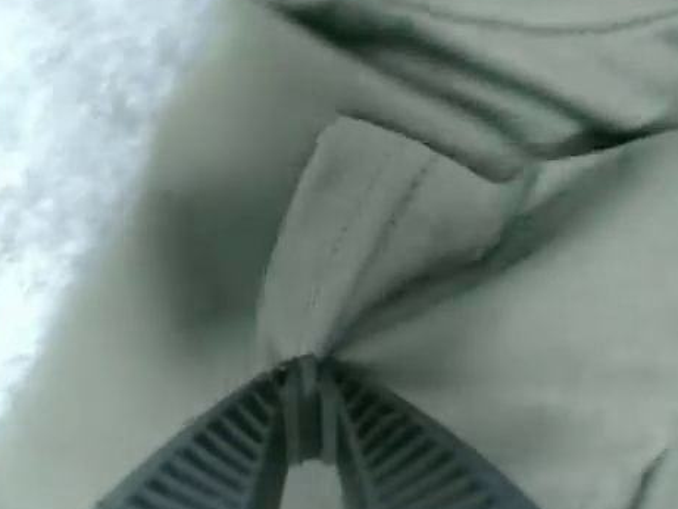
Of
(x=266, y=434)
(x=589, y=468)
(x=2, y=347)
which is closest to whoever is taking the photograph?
(x=266, y=434)

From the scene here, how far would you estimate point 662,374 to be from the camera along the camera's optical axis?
132 millimetres

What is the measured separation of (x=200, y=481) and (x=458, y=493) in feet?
0.127

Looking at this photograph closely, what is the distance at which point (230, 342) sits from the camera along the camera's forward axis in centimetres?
15.0

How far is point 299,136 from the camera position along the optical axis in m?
0.143

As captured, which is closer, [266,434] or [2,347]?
[266,434]

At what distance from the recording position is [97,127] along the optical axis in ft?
0.506

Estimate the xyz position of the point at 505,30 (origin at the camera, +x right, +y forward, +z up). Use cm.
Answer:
(3.4, 13.4, 4.5)

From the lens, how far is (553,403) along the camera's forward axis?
13.5 cm

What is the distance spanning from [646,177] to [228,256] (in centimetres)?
8.8

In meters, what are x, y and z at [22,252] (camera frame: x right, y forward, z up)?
(-0.075, 0.160, 0.000)

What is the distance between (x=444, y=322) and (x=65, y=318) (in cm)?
8.9

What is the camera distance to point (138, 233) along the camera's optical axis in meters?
0.152

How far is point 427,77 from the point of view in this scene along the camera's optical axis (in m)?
0.140

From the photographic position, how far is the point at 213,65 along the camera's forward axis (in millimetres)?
146

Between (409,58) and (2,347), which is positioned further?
(2,347)

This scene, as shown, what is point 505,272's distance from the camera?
0.135 metres

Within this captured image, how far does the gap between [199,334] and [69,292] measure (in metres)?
0.034

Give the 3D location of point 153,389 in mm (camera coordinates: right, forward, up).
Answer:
(-43, 154, -31)

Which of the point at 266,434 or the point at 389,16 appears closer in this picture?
the point at 266,434

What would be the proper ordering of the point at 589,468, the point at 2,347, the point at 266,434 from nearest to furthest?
the point at 266,434, the point at 589,468, the point at 2,347

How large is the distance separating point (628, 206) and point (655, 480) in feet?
0.187
